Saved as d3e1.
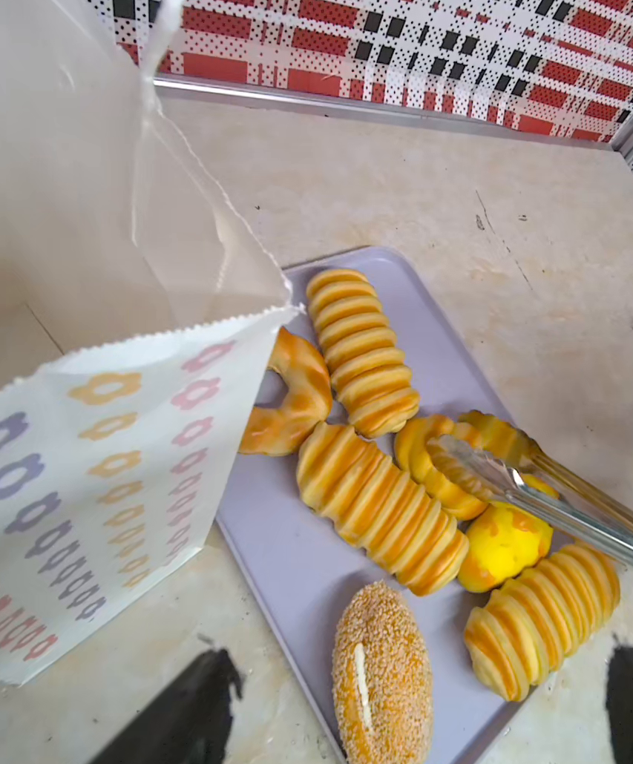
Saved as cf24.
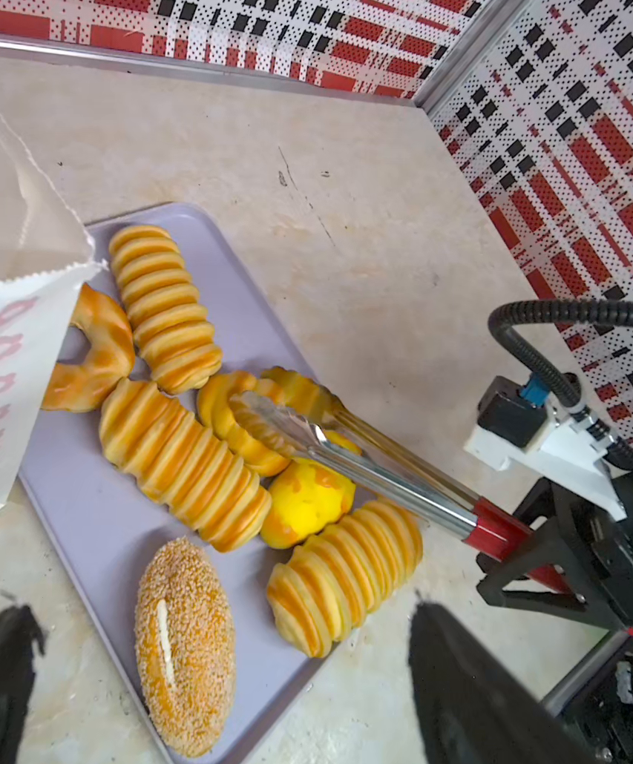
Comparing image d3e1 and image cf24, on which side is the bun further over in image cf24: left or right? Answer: Left
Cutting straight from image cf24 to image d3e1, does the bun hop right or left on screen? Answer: Right
